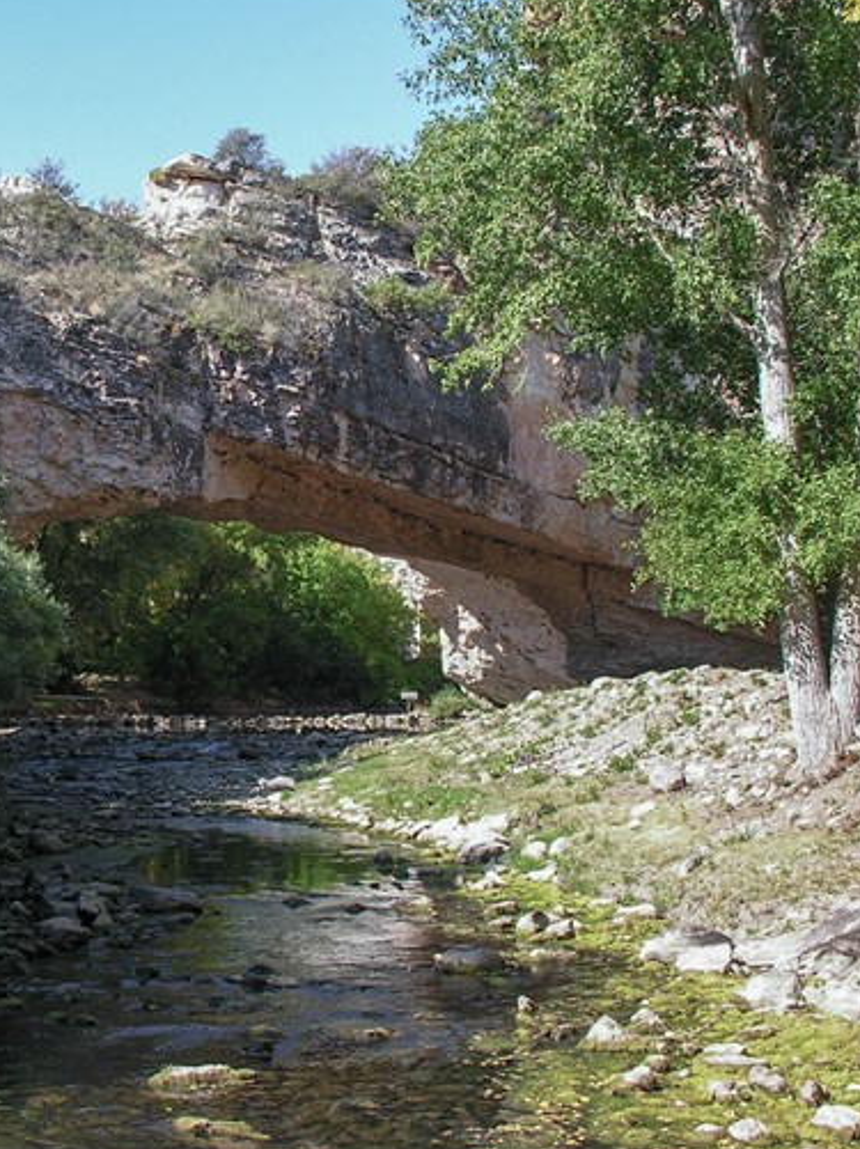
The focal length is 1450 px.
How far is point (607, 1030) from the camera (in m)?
9.082
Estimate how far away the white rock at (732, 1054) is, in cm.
854.7
